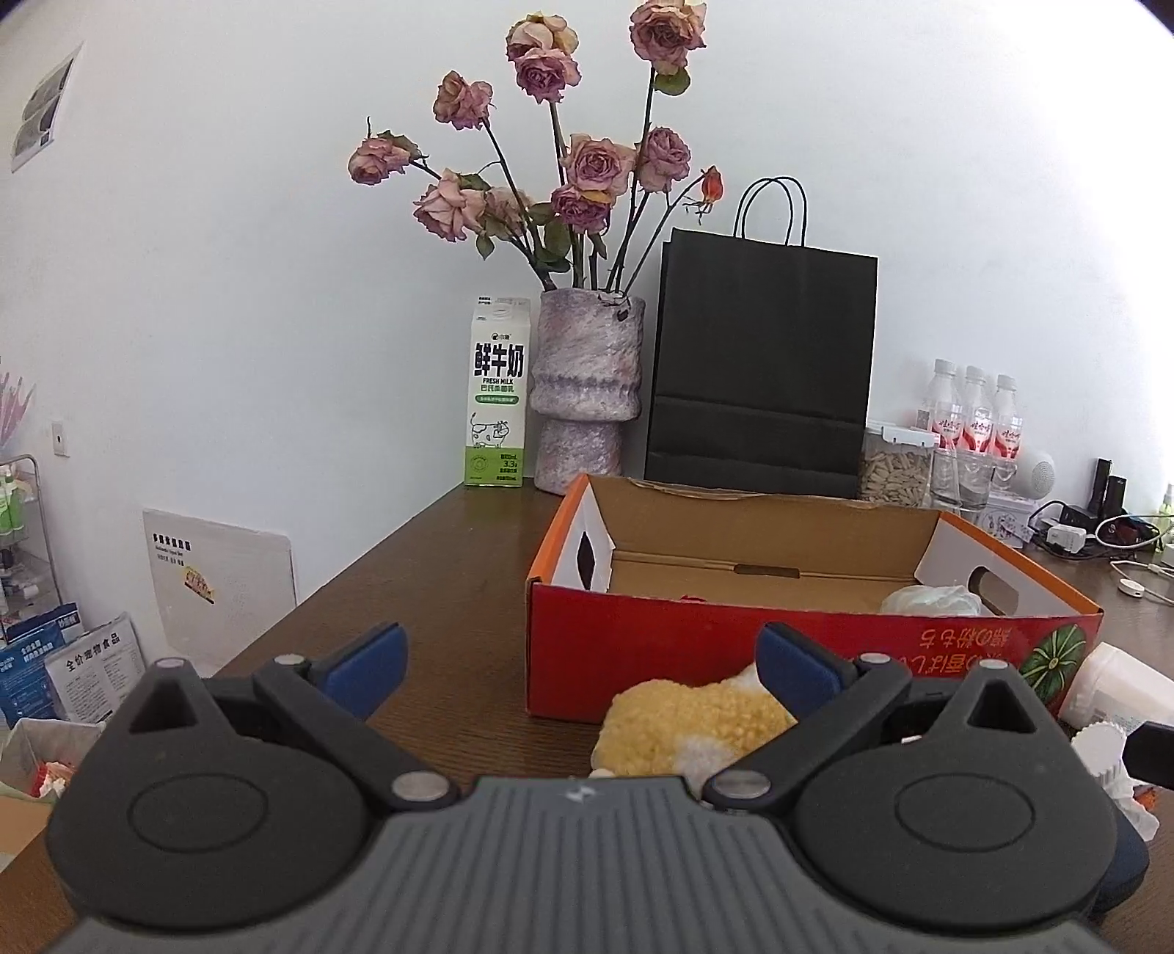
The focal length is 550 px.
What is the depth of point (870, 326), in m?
0.553
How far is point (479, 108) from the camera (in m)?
0.478
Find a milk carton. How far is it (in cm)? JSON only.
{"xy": [497, 393], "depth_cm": 64.8}
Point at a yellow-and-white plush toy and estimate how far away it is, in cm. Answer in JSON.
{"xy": [690, 723], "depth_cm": 16.9}
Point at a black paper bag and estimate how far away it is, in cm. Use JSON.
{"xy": [760, 368], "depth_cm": 59.4}
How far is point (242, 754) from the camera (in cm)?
5.8
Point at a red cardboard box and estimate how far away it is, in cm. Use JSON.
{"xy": [734, 646], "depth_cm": 22.4}
